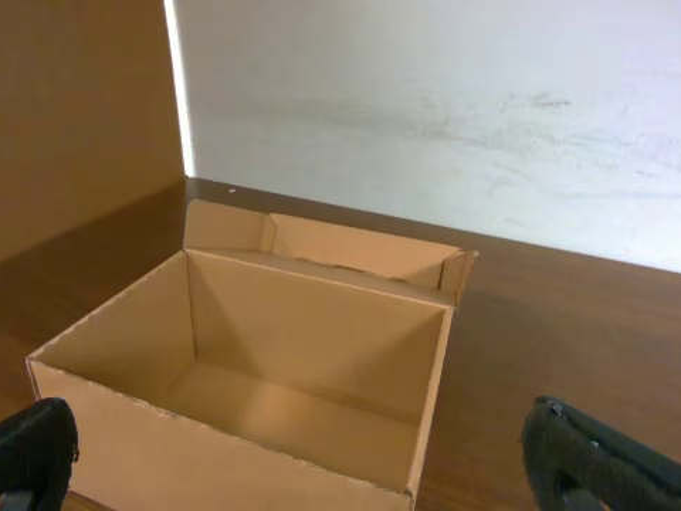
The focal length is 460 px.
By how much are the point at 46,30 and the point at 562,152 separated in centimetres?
60.5

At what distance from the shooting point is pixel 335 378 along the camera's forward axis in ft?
1.075

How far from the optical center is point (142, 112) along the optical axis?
648 millimetres

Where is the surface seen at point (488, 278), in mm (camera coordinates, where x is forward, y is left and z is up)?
(513, -160, -26)

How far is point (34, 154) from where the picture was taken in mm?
508

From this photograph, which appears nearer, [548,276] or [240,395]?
[240,395]

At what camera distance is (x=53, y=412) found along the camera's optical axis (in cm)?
8.4

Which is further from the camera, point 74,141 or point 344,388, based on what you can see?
point 74,141

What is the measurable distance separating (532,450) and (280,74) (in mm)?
637

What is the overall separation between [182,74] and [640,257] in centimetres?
68.2

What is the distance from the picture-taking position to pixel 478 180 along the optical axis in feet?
1.967

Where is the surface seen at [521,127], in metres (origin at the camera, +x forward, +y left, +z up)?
(0.554, -0.210, 0.150)

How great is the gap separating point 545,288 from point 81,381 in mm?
448

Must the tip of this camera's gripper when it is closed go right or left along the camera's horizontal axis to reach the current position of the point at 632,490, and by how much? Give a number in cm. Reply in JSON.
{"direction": "right", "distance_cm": 5.0}

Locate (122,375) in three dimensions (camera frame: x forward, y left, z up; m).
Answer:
(0.276, 0.136, -0.075)

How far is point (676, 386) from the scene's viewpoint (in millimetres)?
375

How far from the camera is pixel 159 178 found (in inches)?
27.75

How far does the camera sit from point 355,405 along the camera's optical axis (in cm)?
33.4

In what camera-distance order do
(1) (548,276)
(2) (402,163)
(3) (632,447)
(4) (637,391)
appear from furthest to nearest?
(2) (402,163), (1) (548,276), (4) (637,391), (3) (632,447)

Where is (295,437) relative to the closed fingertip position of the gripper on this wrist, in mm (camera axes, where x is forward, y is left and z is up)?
(213, 22, -89)

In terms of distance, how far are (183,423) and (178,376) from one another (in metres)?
0.171

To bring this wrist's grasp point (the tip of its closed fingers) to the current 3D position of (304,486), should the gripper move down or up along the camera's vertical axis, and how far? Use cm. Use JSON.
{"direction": "down", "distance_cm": 5.4}

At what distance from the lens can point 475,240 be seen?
60.4 cm

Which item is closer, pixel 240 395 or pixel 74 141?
pixel 240 395

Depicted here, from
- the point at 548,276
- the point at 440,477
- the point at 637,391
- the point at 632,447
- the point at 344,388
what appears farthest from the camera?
the point at 548,276

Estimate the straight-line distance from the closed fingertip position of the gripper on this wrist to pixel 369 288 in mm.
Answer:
197

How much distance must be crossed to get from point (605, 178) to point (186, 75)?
599 millimetres
